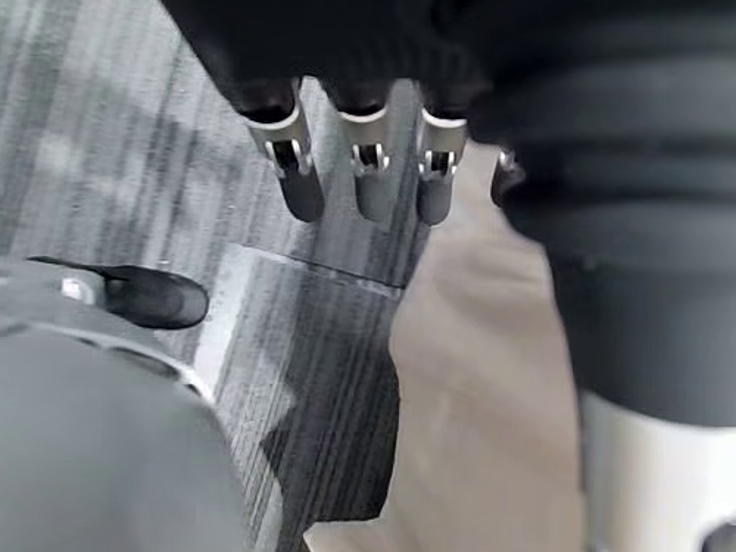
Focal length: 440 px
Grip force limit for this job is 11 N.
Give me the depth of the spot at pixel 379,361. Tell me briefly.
Looks like 0.621m.
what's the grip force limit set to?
The grip force limit is 11 N.
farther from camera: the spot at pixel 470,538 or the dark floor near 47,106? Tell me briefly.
Probably the dark floor near 47,106.
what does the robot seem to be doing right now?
It seems to be holding its open hand over the floor near a beige item, but the exact task isn't clear.
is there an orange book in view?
No, no orange book here.
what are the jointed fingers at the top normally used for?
They're normally used for gripping and handling objects.
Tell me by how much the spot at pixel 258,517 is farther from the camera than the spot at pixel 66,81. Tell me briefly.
Around 0.109m deeper.
